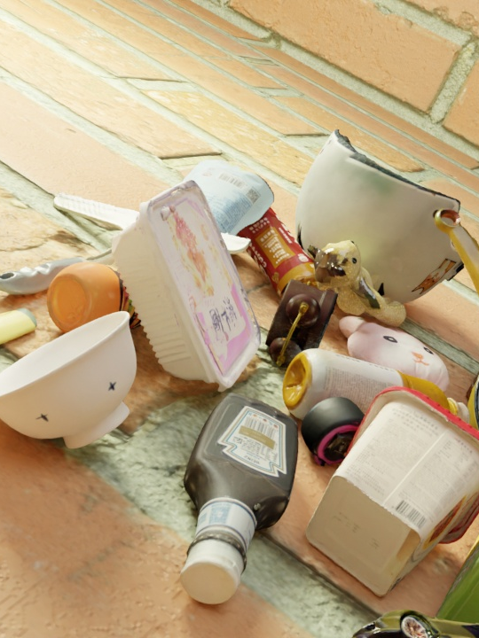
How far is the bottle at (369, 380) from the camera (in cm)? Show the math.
Edge pixels: (284, 402), (464, 404)
True size ≈ 17.2 cm
Size in the image = √((464 − 284)² + (404 − 402)²) = 180 px
Focal length ≈ 810 px
Depth = focal length × true size ÷ size in the image = 810 × 17.2 ÷ 180 = 77.4 cm
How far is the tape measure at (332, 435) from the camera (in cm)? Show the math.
Edge pixels: (346, 398), (315, 462)
True size ≈ 6.2 cm
Size in the image = √((346 − 315)² + (462 − 398)²) = 71 px
Depth = focal length × true size ÷ size in the image = 810 × 6.2 ÷ 71 = 70.7 cm
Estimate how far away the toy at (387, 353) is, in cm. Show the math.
Edge pixels: (340, 330), (447, 370)
True size ≈ 12.8 cm
Size in the image = √((447 − 340)² + (370 − 330)²) = 114 px
Depth = focal length × true size ÷ size in the image = 810 × 12.8 ÷ 114 = 90.9 cm
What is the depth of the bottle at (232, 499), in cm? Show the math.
Edge pixels: (270, 405), (192, 599)
True size ≈ 15.1 cm
Size in the image = √((270 − 192)² + (599 − 405)²) = 209 px
Depth = focal length × true size ÷ size in the image = 810 × 15.1 ÷ 209 = 58.5 cm
